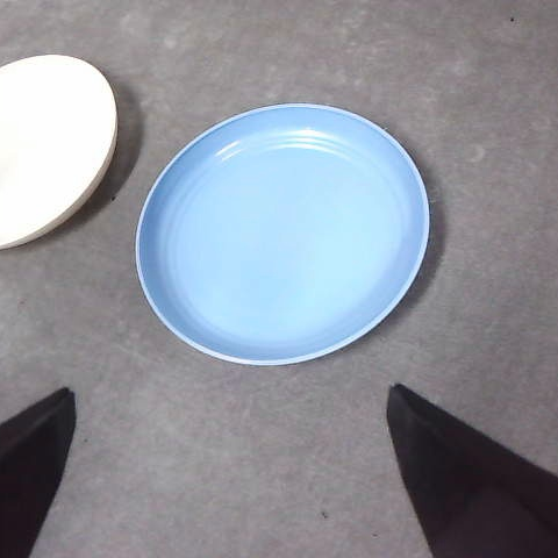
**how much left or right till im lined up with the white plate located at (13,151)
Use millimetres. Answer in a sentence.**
Centering the tool tip on the white plate located at (13,151) calls for a sideways translation of 198 millimetres left.

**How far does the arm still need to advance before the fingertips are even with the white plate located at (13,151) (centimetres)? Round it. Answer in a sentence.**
The approach-axis offset between the TCP and the white plate located at (13,151) is 38 centimetres.

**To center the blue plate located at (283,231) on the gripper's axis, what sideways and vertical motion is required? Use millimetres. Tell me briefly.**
You'd move 37 millimetres right and 33 millimetres down.

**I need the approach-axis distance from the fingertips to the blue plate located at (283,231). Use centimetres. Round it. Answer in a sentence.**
The blue plate located at (283,231) lies ahead of the gripper tips, along the gripper axis, by 26 centimetres.

